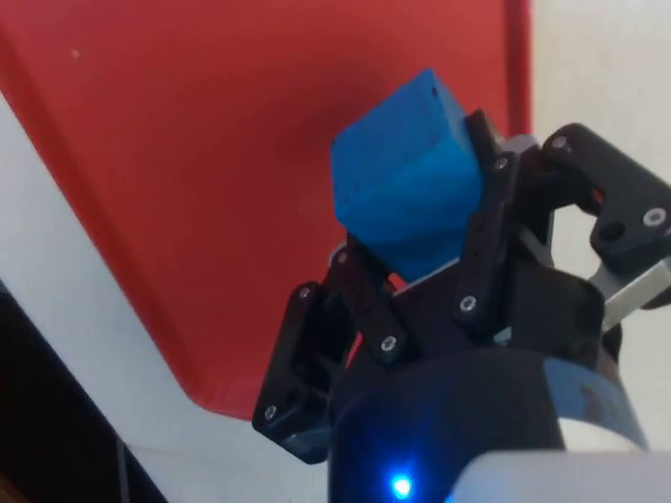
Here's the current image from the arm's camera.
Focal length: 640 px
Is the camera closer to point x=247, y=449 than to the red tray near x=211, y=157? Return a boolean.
false
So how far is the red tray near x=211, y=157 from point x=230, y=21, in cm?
8.0 centimetres
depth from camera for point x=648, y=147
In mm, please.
348 millimetres
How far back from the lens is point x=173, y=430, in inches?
21.9 inches
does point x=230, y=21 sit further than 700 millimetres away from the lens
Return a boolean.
false
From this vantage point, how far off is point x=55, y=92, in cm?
33.6 centimetres
